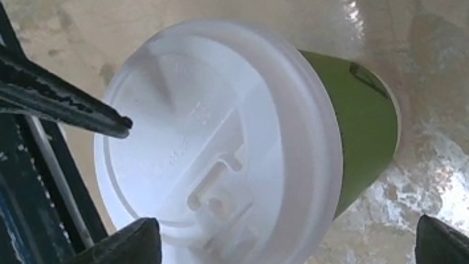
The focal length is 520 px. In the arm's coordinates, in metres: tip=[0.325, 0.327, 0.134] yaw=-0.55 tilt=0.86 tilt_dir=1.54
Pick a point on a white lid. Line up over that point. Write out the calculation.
White lid: pixel (229, 157)
Spot straight below the gripper: (286, 228)
Error right in the picture ≈ -0.019 m
Error up in the picture ≈ 0.019 m
Picture right, in the arm's axes = (cos(yaw), sin(yaw)) = (cos(-0.55), sin(-0.55)) = (0.853, -0.523)
Picture up, in the arm's axes = (-sin(yaw), cos(yaw)) = (0.523, 0.853)
Move = error right * picture right + error up * picture up = -0.019 * (0.853, -0.523) + 0.019 * (0.523, 0.853) = (-0.006, 0.026) m
Target = tip + move = (0.325, 0.327) + (-0.006, 0.026) = (0.319, 0.353) m
Length of the move = sqrt((-0.006)^2 + 0.026^2) = 0.027 m
Lined up already (within 0.02 m)? 0.027 >= 0.02, so no
